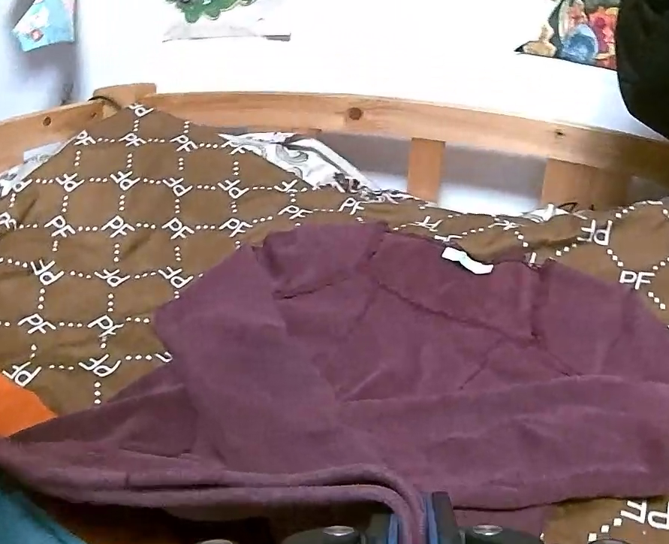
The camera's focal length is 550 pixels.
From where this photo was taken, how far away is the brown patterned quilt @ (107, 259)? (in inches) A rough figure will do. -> 23
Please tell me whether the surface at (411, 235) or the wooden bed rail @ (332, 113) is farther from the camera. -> wooden bed rail @ (332, 113)
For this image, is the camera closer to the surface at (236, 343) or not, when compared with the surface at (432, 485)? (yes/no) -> no
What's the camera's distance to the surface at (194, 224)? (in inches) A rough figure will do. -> 26
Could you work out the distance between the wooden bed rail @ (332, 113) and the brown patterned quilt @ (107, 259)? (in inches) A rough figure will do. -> 15
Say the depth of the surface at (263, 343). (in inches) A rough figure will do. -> 18
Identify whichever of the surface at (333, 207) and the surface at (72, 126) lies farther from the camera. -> surface at (72, 126)
